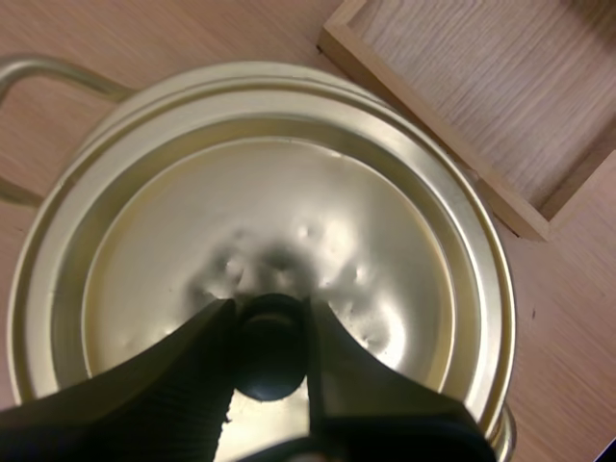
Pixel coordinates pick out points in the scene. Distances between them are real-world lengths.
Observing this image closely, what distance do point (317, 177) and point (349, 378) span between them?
0.08 m

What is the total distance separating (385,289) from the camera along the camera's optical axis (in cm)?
14.2

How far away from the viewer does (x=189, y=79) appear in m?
0.13

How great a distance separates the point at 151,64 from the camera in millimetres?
194

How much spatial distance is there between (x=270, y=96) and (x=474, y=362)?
122 millimetres

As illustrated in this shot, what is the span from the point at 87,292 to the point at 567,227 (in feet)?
0.83

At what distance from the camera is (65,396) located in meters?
0.07

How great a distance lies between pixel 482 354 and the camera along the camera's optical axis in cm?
13.9

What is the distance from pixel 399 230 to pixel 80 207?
113 mm

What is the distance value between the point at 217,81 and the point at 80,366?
11.2 centimetres

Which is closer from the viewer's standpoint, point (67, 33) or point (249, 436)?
point (249, 436)

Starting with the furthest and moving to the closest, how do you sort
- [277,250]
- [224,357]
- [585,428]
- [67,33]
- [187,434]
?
[585,428]
[67,33]
[277,250]
[224,357]
[187,434]

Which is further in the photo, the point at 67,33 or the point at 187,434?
the point at 67,33

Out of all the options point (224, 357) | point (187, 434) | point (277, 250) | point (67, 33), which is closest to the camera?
point (187, 434)

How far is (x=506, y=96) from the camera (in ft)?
0.67

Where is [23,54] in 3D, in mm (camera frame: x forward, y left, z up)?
(188, 148, 89)

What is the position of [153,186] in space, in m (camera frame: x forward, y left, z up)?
(0.133, 0.057, 0.016)

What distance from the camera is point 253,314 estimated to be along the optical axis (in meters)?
0.12

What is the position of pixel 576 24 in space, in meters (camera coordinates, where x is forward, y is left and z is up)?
(0.203, -0.143, 0.112)

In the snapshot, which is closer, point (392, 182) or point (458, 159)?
point (392, 182)

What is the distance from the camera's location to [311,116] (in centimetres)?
13.1

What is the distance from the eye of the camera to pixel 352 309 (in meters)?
0.14

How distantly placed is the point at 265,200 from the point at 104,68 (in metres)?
0.13
